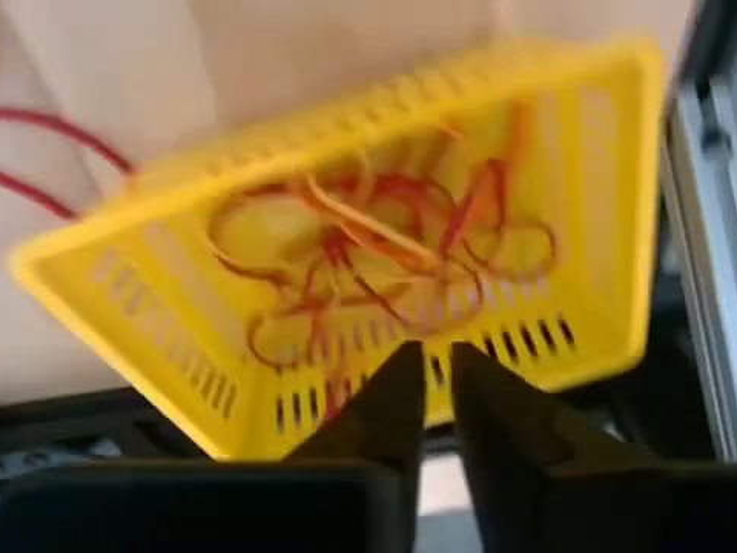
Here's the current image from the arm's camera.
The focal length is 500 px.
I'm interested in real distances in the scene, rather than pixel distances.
straight-line distance the spot at (358, 427) to the spot at (553, 272): 14.3 cm
the spot at (541, 324) observed depth: 17.8 cm
far object the spot at (13, 172) vs the spot at (40, 286): the spot at (13, 172)
